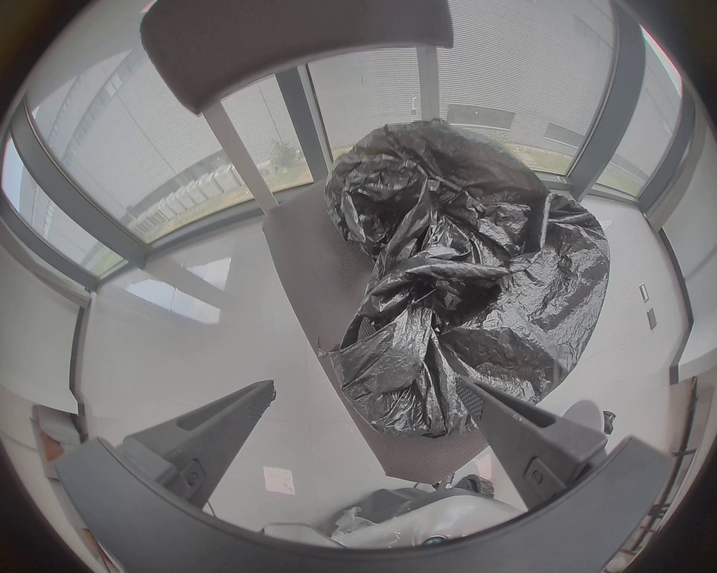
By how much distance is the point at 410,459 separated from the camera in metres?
0.114

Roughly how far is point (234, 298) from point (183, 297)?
13.86 inches

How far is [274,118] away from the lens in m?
0.525

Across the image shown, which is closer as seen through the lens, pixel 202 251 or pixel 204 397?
pixel 204 397

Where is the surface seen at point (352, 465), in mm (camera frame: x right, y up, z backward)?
(-19, -515, -436)

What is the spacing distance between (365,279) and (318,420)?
532mm

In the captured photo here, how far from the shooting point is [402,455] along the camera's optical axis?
0.382ft

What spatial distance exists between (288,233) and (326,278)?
84 millimetres

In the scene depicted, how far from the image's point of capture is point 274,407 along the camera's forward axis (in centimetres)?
52.5

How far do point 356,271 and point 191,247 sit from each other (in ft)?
3.846

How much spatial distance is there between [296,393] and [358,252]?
0.537 metres

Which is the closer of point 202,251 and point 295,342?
point 295,342

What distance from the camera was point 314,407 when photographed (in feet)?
1.689

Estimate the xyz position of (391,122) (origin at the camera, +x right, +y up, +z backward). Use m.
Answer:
(0.128, 0.648, -0.603)

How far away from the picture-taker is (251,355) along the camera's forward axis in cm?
59.7

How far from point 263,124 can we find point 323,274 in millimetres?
768

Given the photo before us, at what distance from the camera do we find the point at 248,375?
1.869ft

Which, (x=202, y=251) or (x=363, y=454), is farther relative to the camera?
(x=202, y=251)

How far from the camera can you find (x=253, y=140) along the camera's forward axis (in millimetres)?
586

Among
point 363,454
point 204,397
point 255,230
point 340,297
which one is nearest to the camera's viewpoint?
point 340,297

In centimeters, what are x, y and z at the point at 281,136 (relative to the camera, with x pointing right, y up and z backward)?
(-30.3, 58.5, -59.5)

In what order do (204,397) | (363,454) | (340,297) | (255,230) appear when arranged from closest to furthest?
1. (340,297)
2. (363,454)
3. (204,397)
4. (255,230)

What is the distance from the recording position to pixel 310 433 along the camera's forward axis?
1.588 feet
